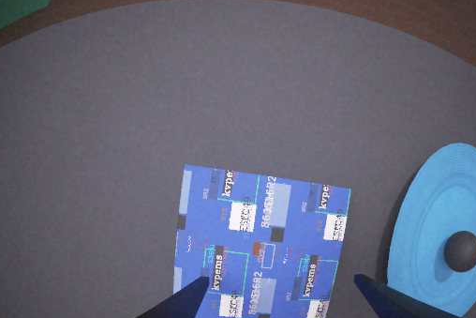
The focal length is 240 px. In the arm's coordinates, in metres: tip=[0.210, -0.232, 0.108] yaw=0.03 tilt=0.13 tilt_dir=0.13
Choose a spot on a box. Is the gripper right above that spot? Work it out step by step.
Box: at (259, 259)
Going straight down, the gripper lands at: (277, 271)
Error right in the picture ≈ -0.012 m
Error up in the picture ≈ 0.007 m
Picture right, in the arm's axes = (cos(yaw), sin(yaw)) = (cos(0.03), sin(0.03)) = (1.000, 0.030)
Picture up, in the arm's axes = (-sin(yaw), cos(yaw)) = (-0.030, 1.000)
Move = error right × picture right + error up × picture up = -0.012 × (1.000, 0.030) + 0.007 × (-0.030, 1.000) = (-0.012, 0.007) m
Goal = tip + move = (0.210, -0.232) + (-0.012, 0.007) = (0.198, -0.225) m
Distance to move = √((-0.012)² + 0.007²) = 0.014 m
Lined up (within 0.02 m)? 0.014 < 0.02, so yes
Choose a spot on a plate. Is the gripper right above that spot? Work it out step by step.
Plate: at (436, 215)
Going straight down, the gripper lands at: (277, 271)
Error right in the picture ≈ 0.153 m
Error up in the picture ≈ 0.023 m
Picture right, in the arm's axes = (cos(yaw), sin(yaw)) = (cos(0.03), sin(0.03)) = (1.000, 0.030)
Picture up, in the arm's axes = (-sin(yaw), cos(yaw)) = (-0.030, 1.000)
Move = error right × picture right + error up × picture up = 0.153 × (1.000, 0.030) + 0.023 × (-0.030, 1.000) = (0.152, 0.028) m
Goal = tip + move = (0.210, -0.232) + (0.152, 0.028) = (0.362, -0.204) m
Distance to move = √(0.152² + 0.028²) = 0.155 m
Lined up (within 0.02 m)? 0.155 ≥ 0.02, so no
